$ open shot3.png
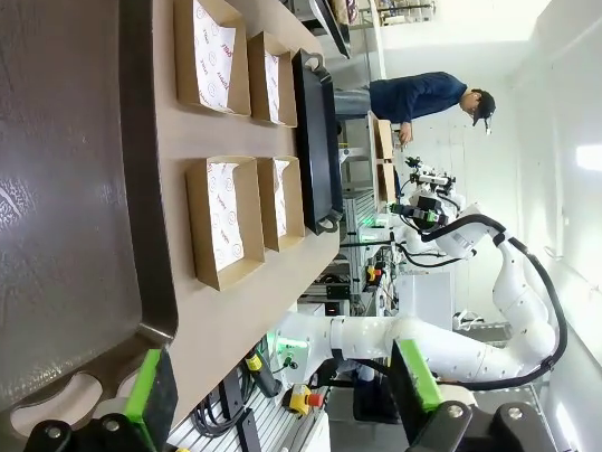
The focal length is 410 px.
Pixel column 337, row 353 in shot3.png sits 101 cm from the camera.
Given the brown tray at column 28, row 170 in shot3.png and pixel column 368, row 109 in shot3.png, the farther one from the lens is pixel column 368, row 109 in shot3.png.
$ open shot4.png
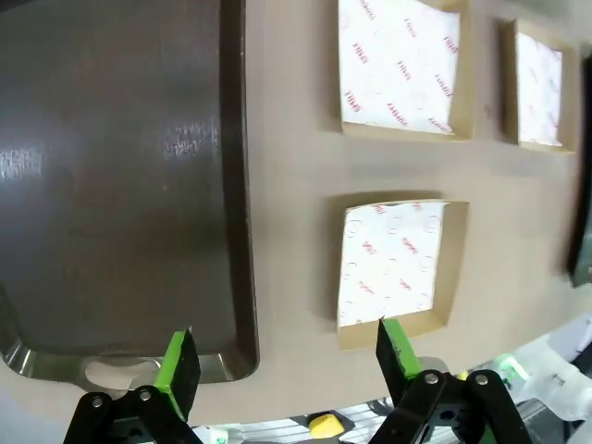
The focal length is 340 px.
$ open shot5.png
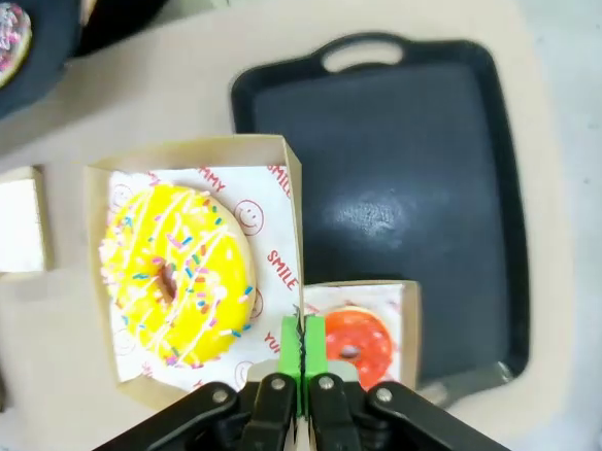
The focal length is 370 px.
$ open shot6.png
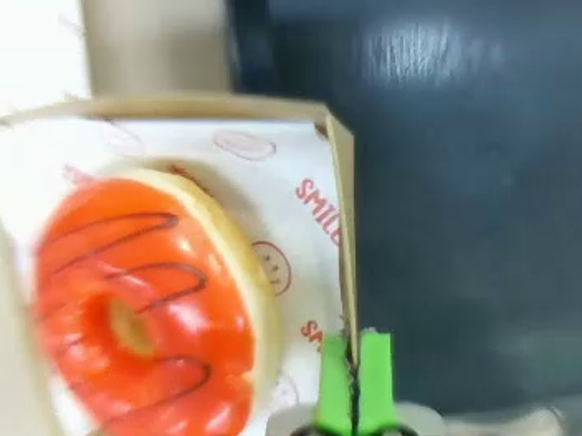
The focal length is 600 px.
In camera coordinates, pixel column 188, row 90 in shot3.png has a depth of 41 cm.
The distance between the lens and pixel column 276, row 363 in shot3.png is 95 cm.
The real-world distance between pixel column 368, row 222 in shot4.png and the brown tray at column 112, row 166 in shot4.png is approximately 23 cm.
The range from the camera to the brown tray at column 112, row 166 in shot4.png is 23 cm.
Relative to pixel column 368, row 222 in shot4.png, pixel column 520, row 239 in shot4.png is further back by 6 cm.
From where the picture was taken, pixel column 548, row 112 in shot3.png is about 343 cm away.
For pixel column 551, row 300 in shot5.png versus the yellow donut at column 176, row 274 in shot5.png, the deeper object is pixel column 551, row 300 in shot5.png.
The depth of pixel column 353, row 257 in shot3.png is 250 cm.
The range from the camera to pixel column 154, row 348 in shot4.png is 29 cm.
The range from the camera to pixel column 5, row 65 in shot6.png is 31 cm.
